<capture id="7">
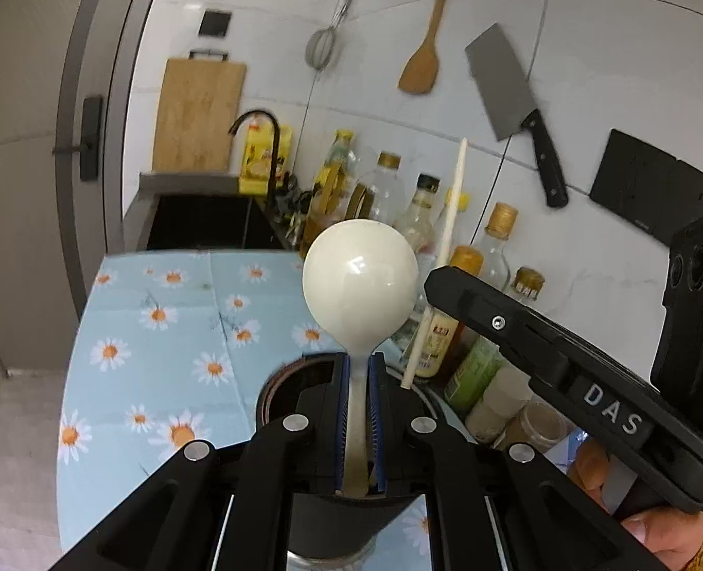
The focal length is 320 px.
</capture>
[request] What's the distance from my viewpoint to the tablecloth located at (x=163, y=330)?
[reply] 37.7 cm
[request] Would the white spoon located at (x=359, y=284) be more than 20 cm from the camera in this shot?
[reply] no
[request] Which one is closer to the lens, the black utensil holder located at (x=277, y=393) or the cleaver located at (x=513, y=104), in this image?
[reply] the black utensil holder
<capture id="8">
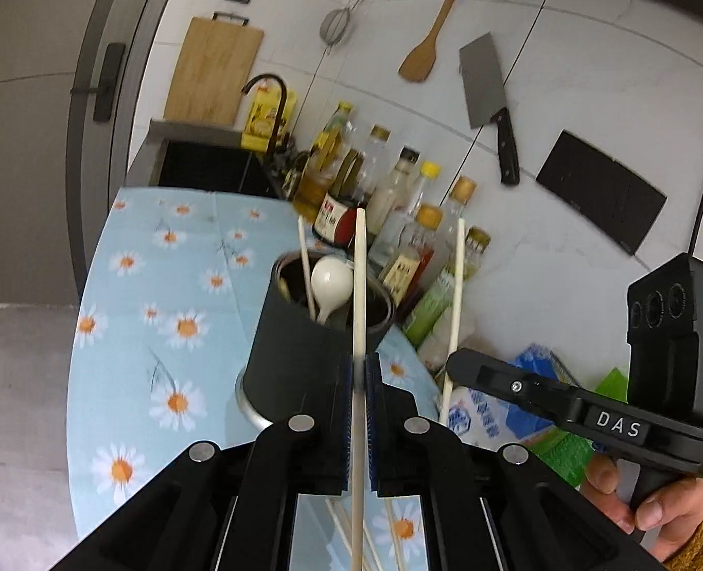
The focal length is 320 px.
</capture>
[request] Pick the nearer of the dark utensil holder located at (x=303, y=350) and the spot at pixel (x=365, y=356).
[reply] the spot at pixel (x=365, y=356)
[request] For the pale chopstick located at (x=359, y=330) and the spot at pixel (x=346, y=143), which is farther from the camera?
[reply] the spot at pixel (x=346, y=143)
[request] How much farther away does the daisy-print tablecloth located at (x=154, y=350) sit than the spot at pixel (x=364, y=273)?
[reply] 17.1 cm
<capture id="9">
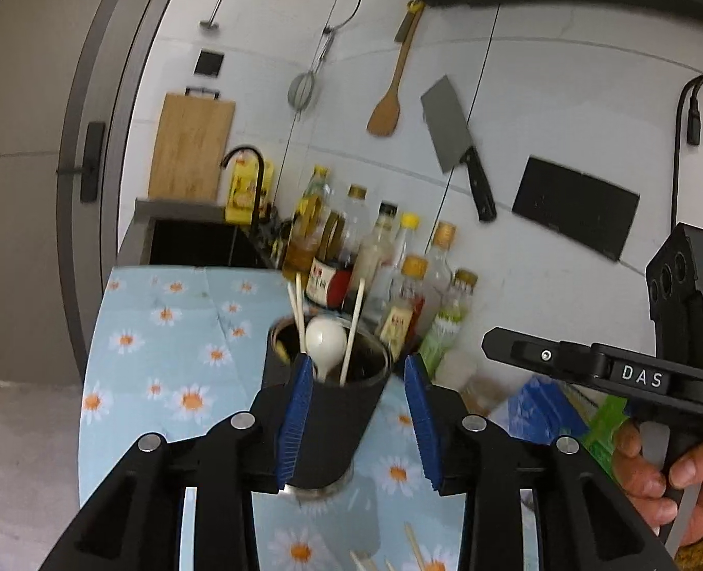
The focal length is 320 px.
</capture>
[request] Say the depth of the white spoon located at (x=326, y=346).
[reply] 28.6 cm
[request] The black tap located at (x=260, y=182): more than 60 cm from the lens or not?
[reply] yes
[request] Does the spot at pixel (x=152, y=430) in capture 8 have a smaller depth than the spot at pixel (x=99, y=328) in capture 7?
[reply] yes
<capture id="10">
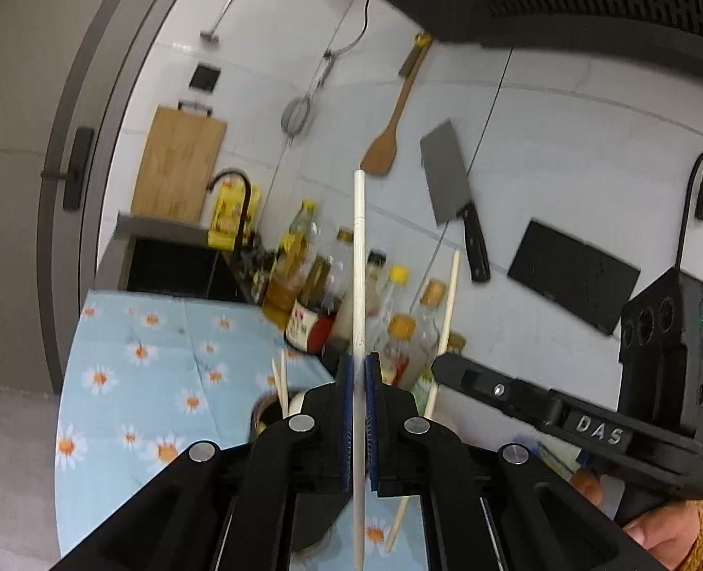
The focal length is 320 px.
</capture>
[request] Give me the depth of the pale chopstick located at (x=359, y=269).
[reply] 14.1 cm
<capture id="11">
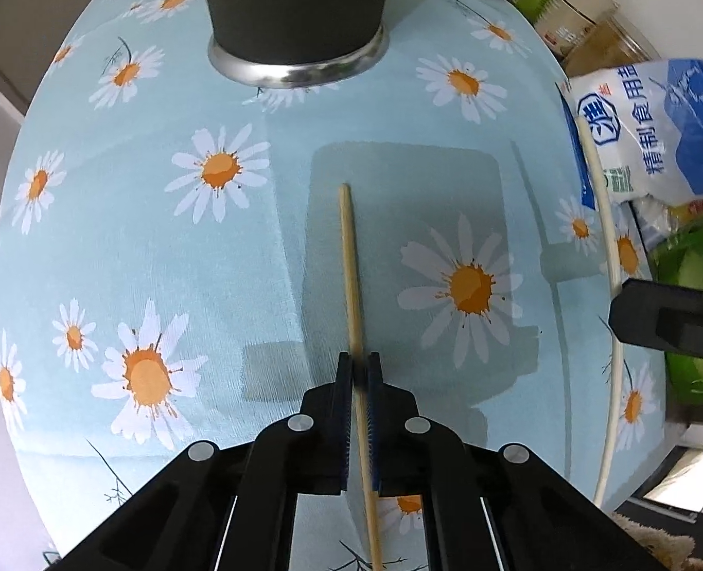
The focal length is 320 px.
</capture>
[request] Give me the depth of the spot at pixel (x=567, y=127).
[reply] 16.8 cm
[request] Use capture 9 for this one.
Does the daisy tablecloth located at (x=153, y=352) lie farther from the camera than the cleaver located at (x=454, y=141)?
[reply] no
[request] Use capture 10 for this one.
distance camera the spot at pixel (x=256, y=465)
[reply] 6.3 cm
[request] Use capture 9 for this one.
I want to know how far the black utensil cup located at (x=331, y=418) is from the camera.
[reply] 22.6 cm
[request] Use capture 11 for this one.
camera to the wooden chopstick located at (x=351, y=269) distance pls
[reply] 13.5 cm
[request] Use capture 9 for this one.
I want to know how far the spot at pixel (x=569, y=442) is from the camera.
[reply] 6.1 cm
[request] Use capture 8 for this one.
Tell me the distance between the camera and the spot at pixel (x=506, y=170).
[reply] 39.4 cm
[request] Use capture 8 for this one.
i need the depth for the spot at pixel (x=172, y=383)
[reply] 28.7 cm
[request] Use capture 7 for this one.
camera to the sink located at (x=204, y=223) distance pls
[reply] 91.0 cm
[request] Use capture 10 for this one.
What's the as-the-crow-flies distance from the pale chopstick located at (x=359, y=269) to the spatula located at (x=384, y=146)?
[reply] 56.1 cm
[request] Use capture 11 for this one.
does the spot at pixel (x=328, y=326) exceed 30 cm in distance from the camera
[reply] no
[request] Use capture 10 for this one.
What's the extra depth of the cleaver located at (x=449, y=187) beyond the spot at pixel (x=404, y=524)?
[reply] 17.0 cm
